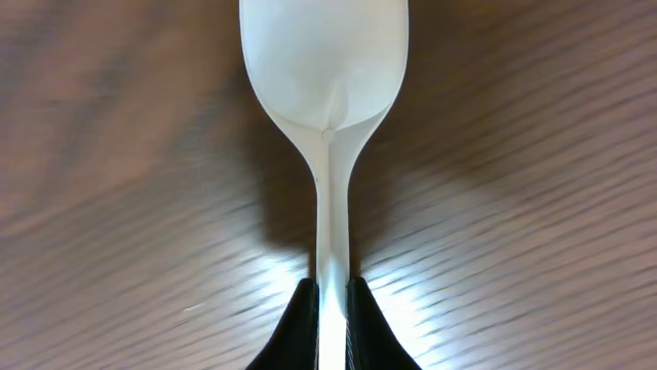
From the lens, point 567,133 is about 0.08 meters away.
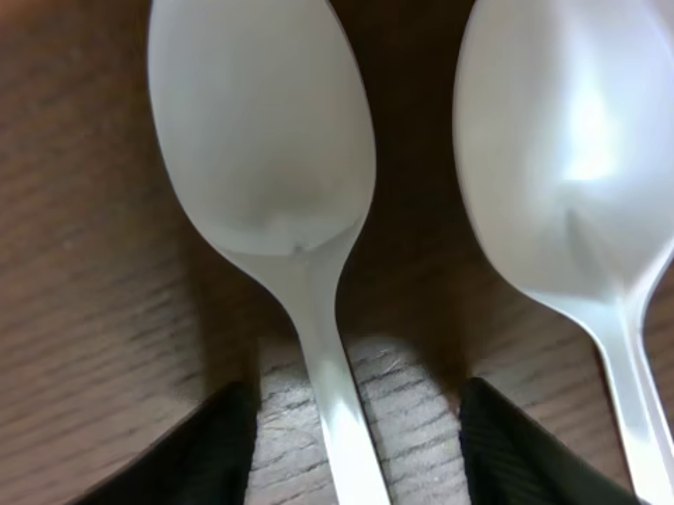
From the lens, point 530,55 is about 0.08 meters away.
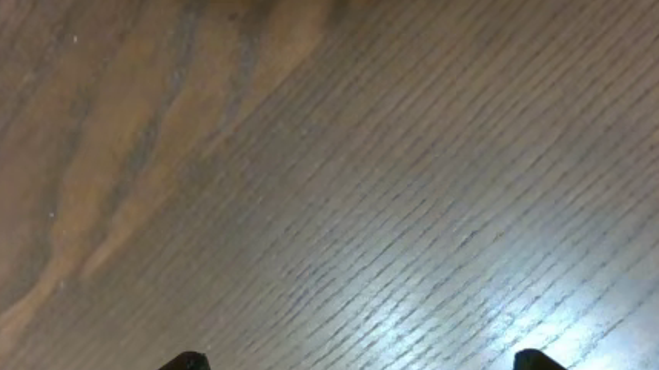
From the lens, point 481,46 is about 0.16 meters away.
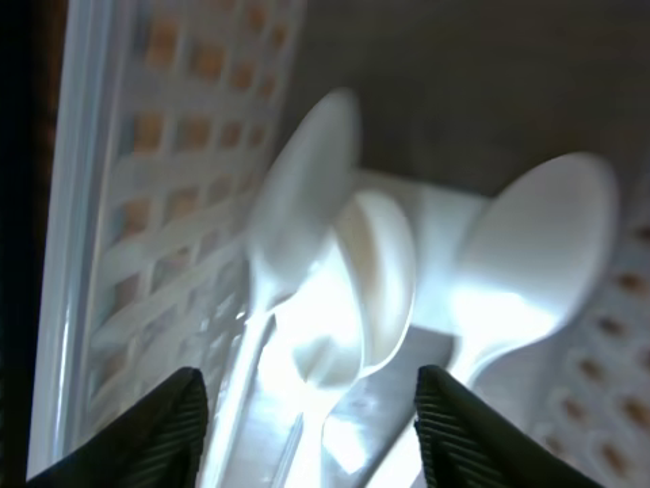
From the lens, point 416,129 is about 0.13 meters away.
